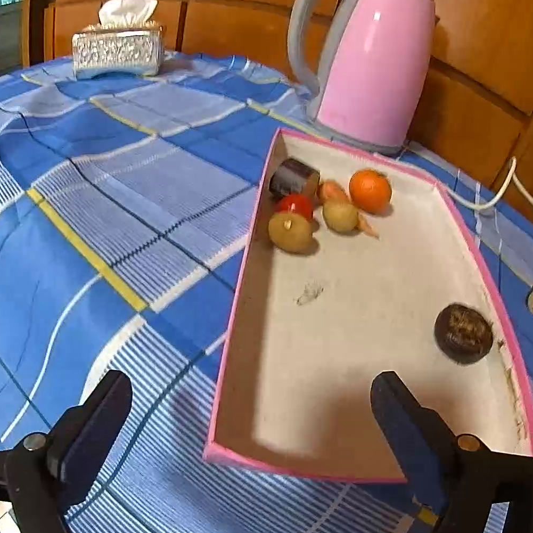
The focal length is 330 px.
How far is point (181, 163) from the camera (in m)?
0.285
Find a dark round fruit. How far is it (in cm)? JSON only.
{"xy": [463, 334], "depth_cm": 17.2}
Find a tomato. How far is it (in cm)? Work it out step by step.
Pixel: (293, 204)
Edge pixels: (279, 200), (314, 210)
Span in the image = sqrt((314 - 279)**2 + (210 - 200)**2) = 36 px
Real span ~ 2.6 cm
Depth = focal length * real span / span in the image = 330 * 2.6 / 36 = 23.8 cm
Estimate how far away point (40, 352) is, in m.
0.173
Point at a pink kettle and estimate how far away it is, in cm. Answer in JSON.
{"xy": [369, 70], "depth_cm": 30.7}
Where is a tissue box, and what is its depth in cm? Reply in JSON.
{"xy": [116, 45], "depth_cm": 43.2}
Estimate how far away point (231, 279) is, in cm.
19.6
